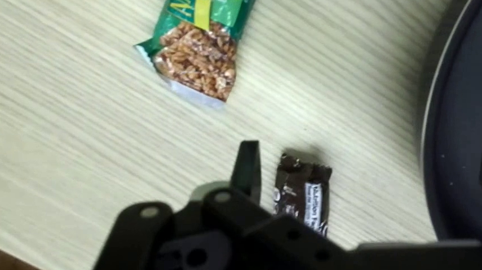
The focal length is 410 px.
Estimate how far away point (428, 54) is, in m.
0.234
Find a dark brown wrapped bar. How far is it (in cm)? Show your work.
Position in the image: (301, 191)
Endpoints: (274, 191), (328, 195)
Apparent size = √((328 - 274)² + (195 - 191)²) = 54 px
Real size ≈ 3.3 cm
Depth = focal length × real size / apparent size = 410 × 3.3 / 54 = 25.1 cm
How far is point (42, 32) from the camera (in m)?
0.234
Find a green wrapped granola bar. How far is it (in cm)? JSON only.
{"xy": [211, 5], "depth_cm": 20.5}
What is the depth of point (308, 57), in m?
0.240
